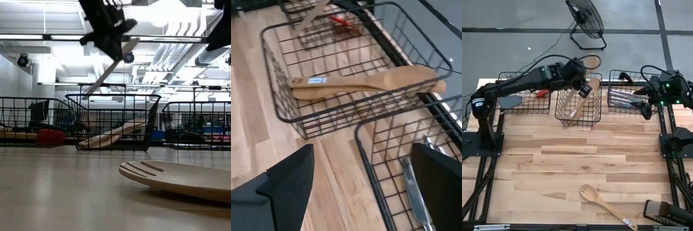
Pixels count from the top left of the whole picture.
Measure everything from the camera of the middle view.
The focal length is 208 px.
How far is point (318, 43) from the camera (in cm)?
54.5
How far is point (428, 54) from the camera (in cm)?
178.3
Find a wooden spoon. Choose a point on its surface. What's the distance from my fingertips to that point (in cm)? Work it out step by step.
Where the fingertips would meet: pixel (366, 150), depth ≈ 10.9 cm
Wooden spoon: pixel (361, 83), depth ≈ 39.5 cm
Ahead = object depth - fingertip depth = 39.5 - 10.9 = 28.6 cm
Right of the fingertips ≈ 1.8 cm
Down from the fingertips ≈ -7.8 cm
Distance = √(ahead² + right² + down²) = √(28.6² + 1.8² + (-7.8)²) = 29.7 cm
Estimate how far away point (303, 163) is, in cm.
8.4
